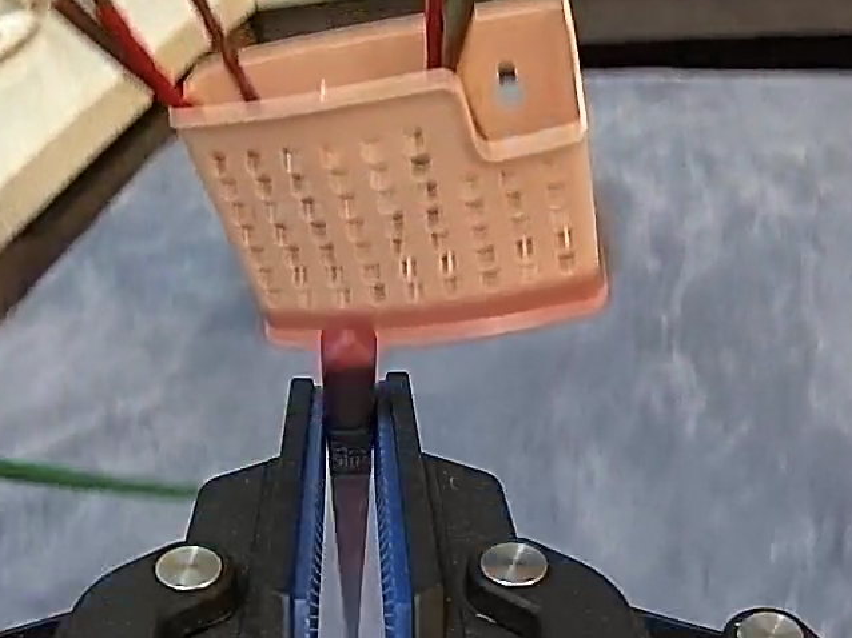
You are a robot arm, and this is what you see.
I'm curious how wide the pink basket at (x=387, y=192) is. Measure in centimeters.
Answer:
Approx. 17.8 centimeters.
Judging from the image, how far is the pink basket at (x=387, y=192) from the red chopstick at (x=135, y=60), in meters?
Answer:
Approx. 0.129 meters.
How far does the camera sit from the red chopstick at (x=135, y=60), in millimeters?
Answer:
Approx. 358 millimeters.
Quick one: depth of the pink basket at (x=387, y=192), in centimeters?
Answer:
Approx. 38.1 centimeters.
